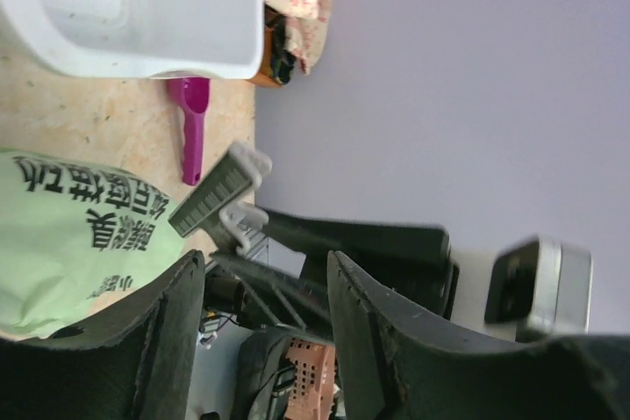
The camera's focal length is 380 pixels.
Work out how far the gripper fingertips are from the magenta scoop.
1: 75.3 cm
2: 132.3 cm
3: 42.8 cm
3
